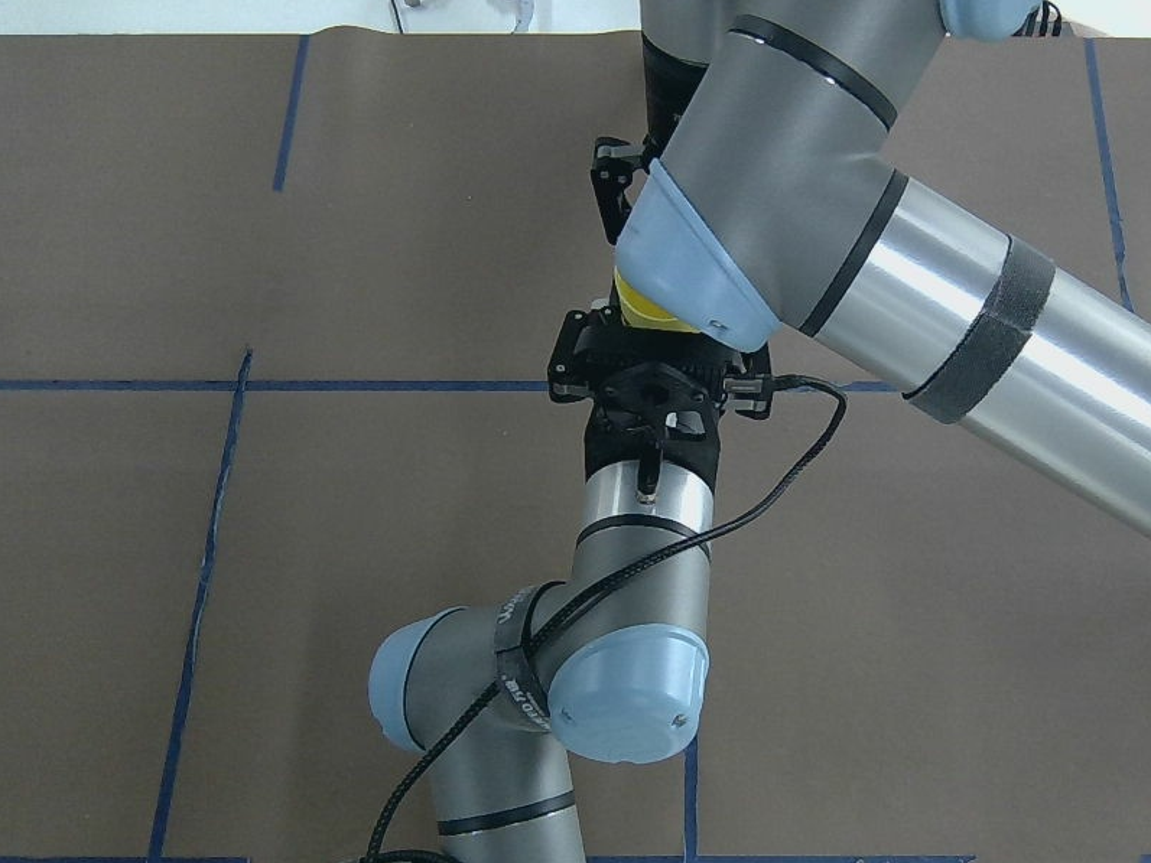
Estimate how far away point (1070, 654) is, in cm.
81.8
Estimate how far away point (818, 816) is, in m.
0.768
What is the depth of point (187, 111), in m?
1.000
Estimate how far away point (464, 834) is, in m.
0.529
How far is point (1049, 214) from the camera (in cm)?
96.8
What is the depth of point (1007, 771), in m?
0.785
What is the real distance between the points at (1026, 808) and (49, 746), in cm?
75.6
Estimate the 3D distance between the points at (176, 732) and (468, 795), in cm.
39.0
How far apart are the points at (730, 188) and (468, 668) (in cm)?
28.9
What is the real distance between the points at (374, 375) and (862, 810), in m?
0.557
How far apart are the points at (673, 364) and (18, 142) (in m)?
0.848
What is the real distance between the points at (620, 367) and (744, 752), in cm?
38.2
